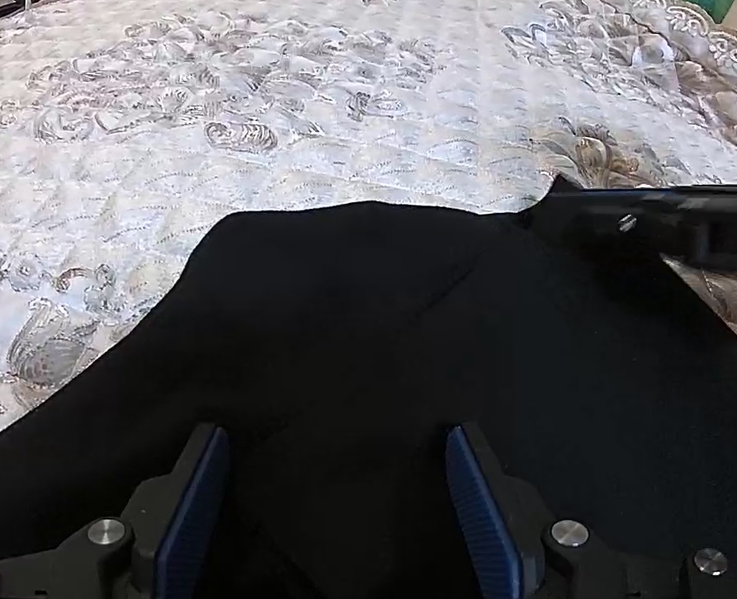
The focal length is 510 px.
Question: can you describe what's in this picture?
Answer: a gripper with blue-padded fingers is held over some plain dark fabric on a pale quilted cover with a floral pattern, with another black mechanical part reaching in from the right.

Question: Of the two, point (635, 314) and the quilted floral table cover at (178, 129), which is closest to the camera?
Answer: Point (635, 314) sits closer.

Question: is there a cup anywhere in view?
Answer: no, there isn't

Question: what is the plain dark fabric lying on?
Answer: a pale quilted floral cover

